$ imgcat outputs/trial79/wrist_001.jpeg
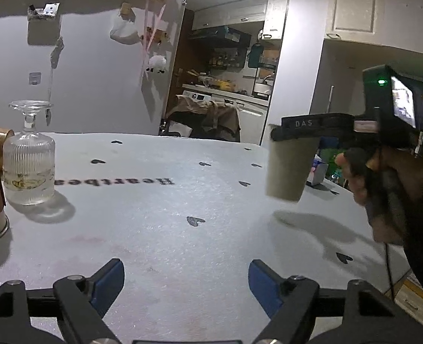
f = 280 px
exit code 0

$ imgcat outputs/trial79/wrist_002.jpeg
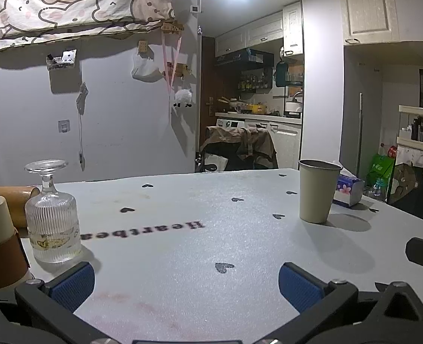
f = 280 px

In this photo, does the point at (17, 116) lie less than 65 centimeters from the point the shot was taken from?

nope

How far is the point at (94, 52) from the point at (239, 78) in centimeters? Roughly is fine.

around 288 centimeters

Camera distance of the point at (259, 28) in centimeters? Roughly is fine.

around 264 centimeters

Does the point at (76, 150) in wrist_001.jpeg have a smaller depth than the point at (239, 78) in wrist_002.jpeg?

yep

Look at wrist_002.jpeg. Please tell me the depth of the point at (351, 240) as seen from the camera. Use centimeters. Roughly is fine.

around 41 centimeters

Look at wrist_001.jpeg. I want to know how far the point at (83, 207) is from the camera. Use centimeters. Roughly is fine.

around 31 centimeters

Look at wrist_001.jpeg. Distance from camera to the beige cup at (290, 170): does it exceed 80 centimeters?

nope

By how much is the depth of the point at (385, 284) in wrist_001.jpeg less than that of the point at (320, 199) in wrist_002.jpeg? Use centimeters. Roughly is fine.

18 centimeters

